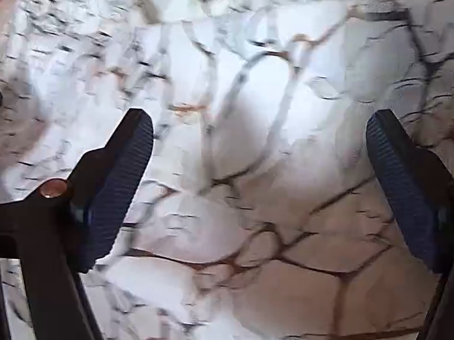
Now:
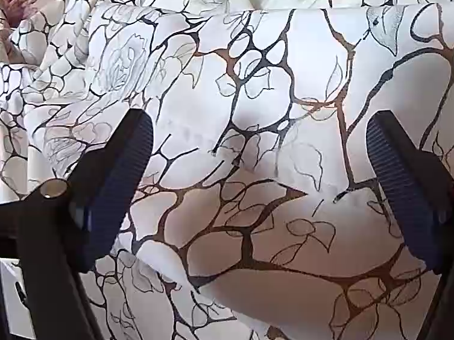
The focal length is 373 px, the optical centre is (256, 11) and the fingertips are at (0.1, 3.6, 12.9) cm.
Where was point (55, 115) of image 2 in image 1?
[7, 144]
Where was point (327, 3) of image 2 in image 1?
[200, 11]
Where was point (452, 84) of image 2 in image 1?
[294, 83]
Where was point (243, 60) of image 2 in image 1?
[133, 75]
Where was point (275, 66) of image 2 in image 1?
[156, 77]
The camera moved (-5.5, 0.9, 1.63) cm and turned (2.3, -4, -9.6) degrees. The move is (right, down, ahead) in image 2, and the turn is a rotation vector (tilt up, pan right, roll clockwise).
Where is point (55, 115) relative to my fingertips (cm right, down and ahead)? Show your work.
In image 1: (7, 144)
Lens distortion: too large to triangulate
Depth by eye ~ 22.6 cm
Right of the camera ~ -14.0 cm
Down from the camera ~ 7.3 cm
Offset = (right, down, depth) - fingertips = (-14.0, 7.3, 22.6) - (0.1, 3.6, 12.9) = (-14.1, 3.7, 9.7) cm
Between the fingers? no
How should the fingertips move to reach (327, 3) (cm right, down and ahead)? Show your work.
In image 1: (200, 11)
Lens distortion: small
Without the rotation = (200, 11) rotated by (-2.3, 4, 9.6) degrees = (226, 19)
Shift in x = 226 - 327 = -101 px
Pixels from centre = 226 - 256 = -30 px
Depth = (focal length * move right - pixels from centre * move ahead) / shift = (373 * (-5.5) - (-30) * 1.63) / (-101) = (-2051.5 - (-48.9)) / (-101) = -2002.6 / (-101) = 19.8 cm
Right of the camera = (x - centre x) * depth / focal length = (327 - 256) * 19.8 / 373 = 3.8 cm
Down from the camera = (y - centre y) * depth / focal length = (3 - 11) * 19.8 / 373 = -0.4 cm
Offset = (right, down, depth) - fingertips = (3.8, -0.4, 19.8) - (0.1, 3.6, 12.9) = (3.7, -4.0, 6.9) cm
Between the fingers? no
